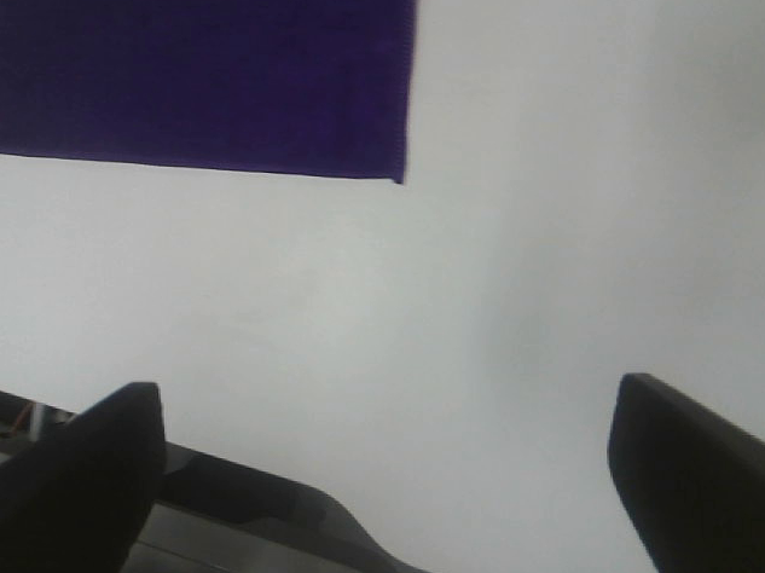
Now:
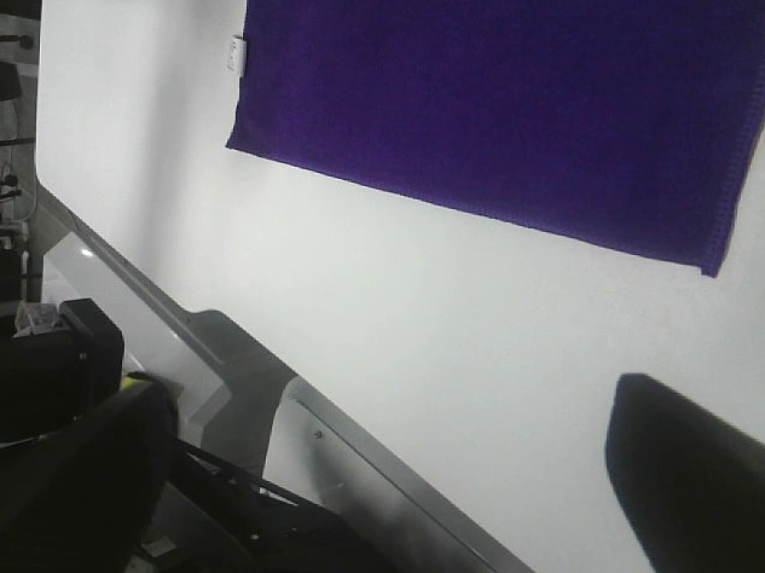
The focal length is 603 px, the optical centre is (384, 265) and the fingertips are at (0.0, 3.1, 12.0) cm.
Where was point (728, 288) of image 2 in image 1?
[416, 190]
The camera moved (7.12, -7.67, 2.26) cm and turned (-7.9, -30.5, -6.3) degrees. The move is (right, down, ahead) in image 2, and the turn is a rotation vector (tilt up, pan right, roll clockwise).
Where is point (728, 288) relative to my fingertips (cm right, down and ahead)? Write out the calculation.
Match in image 1: (416, 190)
Lens distortion: small
Without the rotation = (416, 190) rotated by (7.9, 30.5, 6.3) degrees = (807, 103)
Disparity in y = 103 - 288 = -185 px
Pixels from centre = 103 - 265 = -162 px
Depth = (focal length * move down - pixels from centre * move ahead) / disparity = (603 * (-7.67) - (-162) * 2.26) / (-185) = (-4625.01 - (-366.12)) / (-185) = -4258.89 / (-185) = 23.0 cm
Right of the camera ~ 12.9 cm
Down from the camera ~ 0.8 cm
From the fingertips = (right, down, depth) - fingertips = (12.9, 0.8, 23.0) - (0.0, 3.1, 12.0) = (12.9, -2.3, 11.0) cm
Would closing now pinch that exact spot? no
